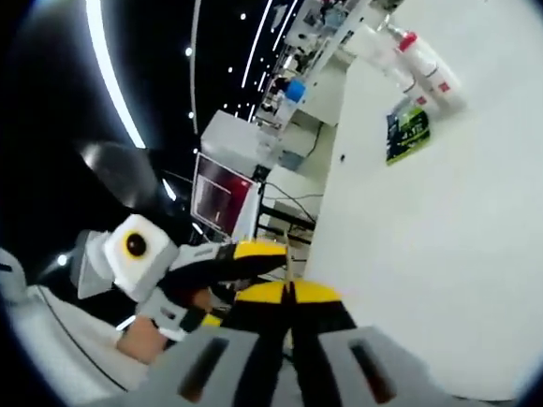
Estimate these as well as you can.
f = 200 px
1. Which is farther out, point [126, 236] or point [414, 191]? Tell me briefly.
Checking point [126, 236] against point [414, 191], the farther from the camera turns out to be point [414, 191].
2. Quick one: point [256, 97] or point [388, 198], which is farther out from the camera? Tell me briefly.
Between point [388, 198] and point [256, 97], the object deeper in the scene is point [256, 97].
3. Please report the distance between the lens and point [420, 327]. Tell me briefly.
Along the camera's viewing axis, point [420, 327] is 5.6 inches out.
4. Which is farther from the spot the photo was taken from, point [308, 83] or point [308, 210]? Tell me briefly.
When point [308, 83] and point [308, 210] are compared by camera distance, the farther is point [308, 83].
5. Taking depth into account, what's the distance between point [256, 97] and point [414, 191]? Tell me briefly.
A straight line from point [256, 97] to point [414, 191] would be 237.9 inches long.
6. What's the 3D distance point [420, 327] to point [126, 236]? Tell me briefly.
Point [126, 236] lies at a distance from point [420, 327] of about 12.6 inches.
